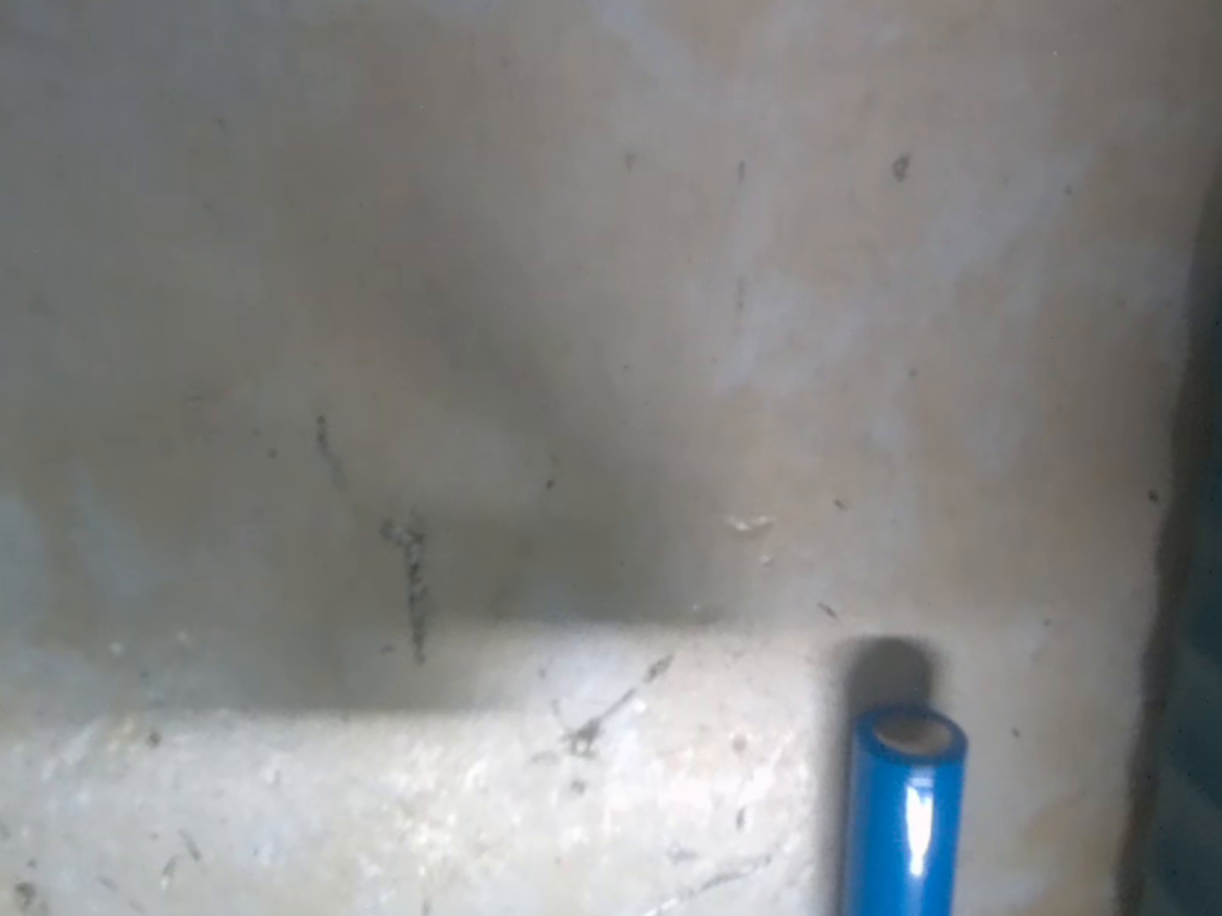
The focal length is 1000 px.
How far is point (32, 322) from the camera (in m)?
0.101
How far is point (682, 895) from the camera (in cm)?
13.0
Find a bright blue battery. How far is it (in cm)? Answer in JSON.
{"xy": [904, 742], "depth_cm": 12.2}
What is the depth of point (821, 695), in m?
0.128
